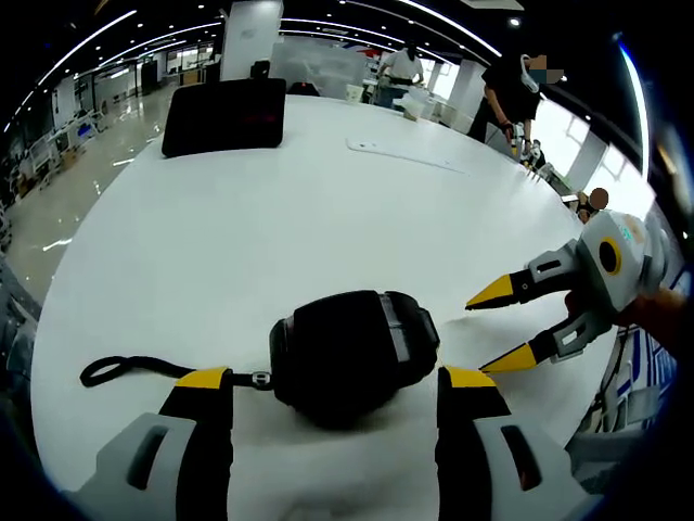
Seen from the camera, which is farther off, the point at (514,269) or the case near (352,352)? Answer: The point at (514,269)
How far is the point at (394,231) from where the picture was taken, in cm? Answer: 27.0cm
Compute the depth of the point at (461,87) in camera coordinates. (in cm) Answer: 389.2cm
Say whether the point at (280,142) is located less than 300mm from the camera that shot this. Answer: No
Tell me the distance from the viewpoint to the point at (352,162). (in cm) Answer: 37.4cm
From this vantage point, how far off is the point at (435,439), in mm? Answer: 130mm
